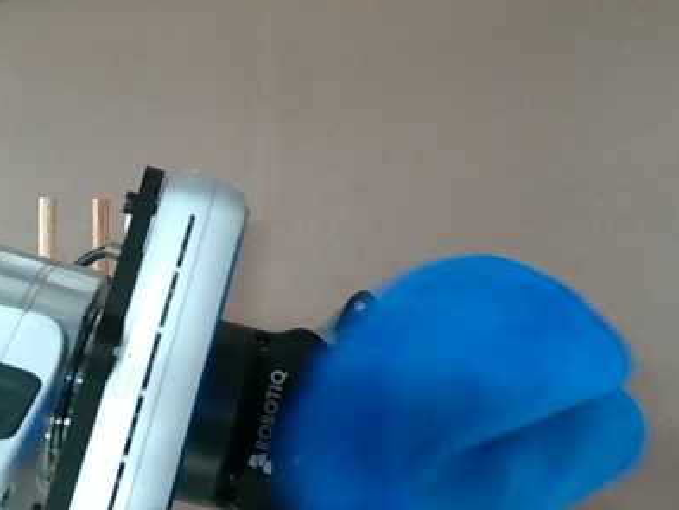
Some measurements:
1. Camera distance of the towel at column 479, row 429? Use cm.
about 14.7 cm
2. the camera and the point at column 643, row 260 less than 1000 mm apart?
yes
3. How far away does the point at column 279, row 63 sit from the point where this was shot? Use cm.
about 63.9 cm
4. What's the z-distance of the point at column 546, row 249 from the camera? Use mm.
about 498 mm
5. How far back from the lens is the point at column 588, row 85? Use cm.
about 49.5 cm
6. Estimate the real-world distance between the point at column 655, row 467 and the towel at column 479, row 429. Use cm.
about 36.4 cm
